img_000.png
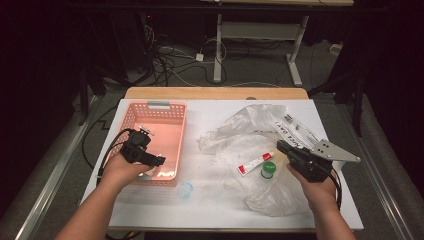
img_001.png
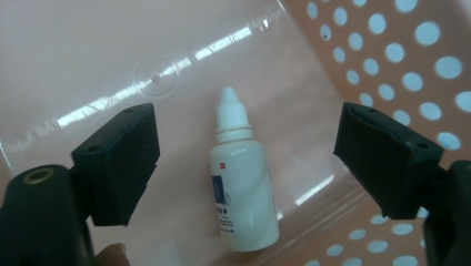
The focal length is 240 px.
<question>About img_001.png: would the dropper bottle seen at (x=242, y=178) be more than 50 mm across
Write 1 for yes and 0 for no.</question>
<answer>0</answer>
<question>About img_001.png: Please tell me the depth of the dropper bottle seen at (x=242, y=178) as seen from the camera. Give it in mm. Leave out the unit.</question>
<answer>119</answer>
